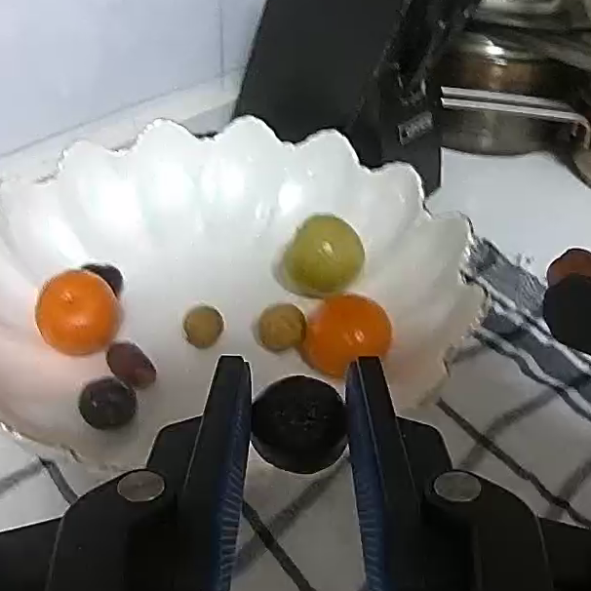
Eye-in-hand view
[request] If the camera focused exactly on the green fruit near (x=323, y=259), would the small black round fruit near (x=301, y=418) be blurred because it lies behind the focus or in front of the focus?
[reply] in front of the focus
[request] Moving straight from the camera at a steady speed, which of the small black round fruit near (x=301, y=418) or the green fruit near (x=323, y=259) would be reached later?
[reply] the green fruit
